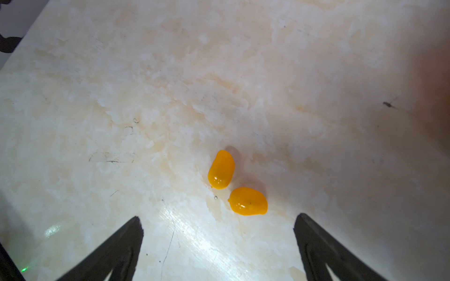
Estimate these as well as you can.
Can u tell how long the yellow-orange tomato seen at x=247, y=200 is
I'd put the yellow-orange tomato seen at x=247, y=200 at 0.038 metres.
